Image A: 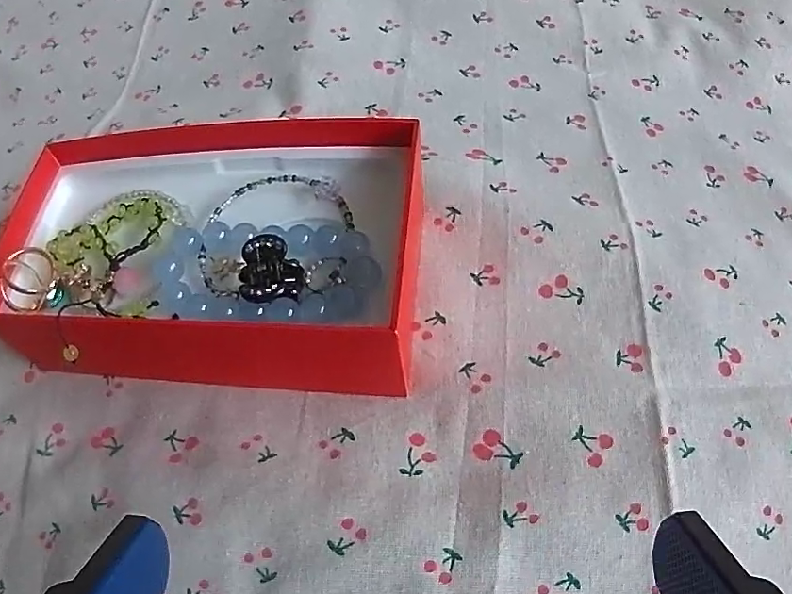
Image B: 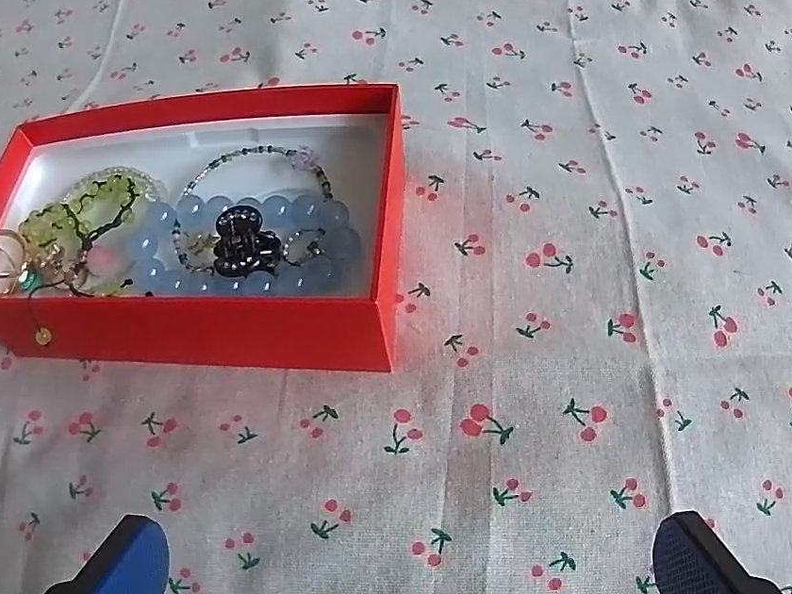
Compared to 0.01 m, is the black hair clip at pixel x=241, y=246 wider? Yep
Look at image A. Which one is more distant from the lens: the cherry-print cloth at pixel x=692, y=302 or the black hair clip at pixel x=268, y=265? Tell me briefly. The cherry-print cloth, by depth.
